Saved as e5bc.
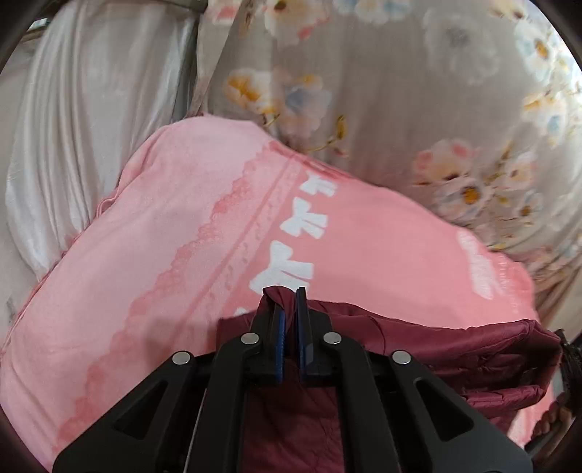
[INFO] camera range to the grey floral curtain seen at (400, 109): 42 cm
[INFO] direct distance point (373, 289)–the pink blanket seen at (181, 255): 35 cm
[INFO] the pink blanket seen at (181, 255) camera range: 33 cm
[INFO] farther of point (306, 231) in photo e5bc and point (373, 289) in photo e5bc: point (306, 231) in photo e5bc
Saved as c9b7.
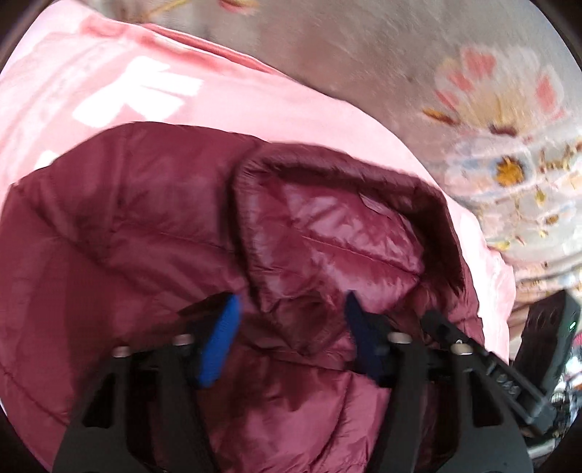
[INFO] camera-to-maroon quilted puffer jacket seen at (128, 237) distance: 9 cm
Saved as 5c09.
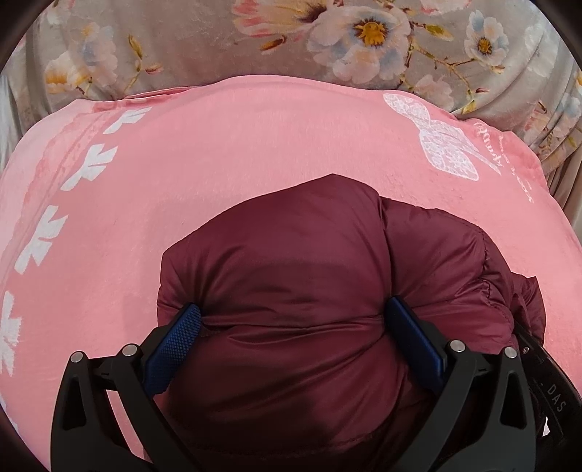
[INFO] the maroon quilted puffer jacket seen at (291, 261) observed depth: 10 cm
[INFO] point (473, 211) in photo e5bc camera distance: 58 cm
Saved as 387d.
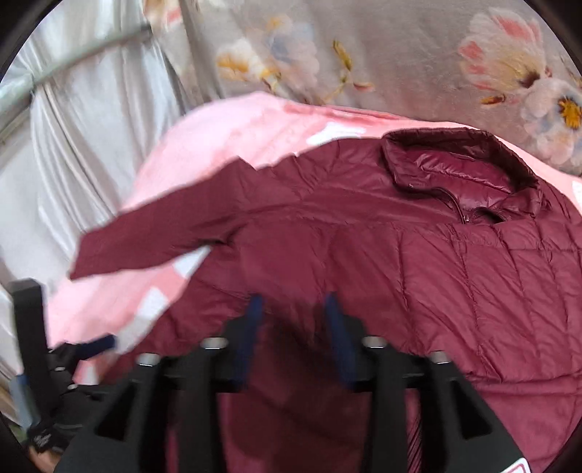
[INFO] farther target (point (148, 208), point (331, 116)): point (331, 116)
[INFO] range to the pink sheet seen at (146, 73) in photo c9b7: 13 cm
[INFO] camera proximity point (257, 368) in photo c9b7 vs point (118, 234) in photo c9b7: point (118, 234) in photo c9b7
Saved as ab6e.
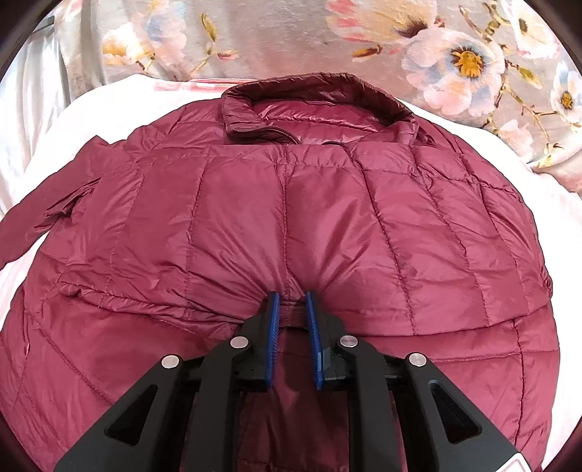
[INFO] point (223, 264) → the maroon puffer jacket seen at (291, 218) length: 5 cm
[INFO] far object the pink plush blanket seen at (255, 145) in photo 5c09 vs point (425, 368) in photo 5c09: the pink plush blanket seen at (255, 145) in photo 5c09
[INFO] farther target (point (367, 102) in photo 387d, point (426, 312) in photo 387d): point (367, 102) in photo 387d
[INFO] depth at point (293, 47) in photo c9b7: 17 cm
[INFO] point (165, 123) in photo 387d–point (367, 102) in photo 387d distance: 51 cm
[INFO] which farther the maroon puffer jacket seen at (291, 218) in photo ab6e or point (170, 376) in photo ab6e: the maroon puffer jacket seen at (291, 218) in photo ab6e
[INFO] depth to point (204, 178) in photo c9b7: 12 cm
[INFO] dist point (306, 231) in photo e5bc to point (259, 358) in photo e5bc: 40 cm
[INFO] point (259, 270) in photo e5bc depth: 36 cm
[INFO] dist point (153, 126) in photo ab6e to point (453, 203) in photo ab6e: 39 cm
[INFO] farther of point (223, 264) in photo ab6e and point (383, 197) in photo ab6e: point (383, 197) in photo ab6e
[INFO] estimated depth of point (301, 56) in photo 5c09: 34 cm
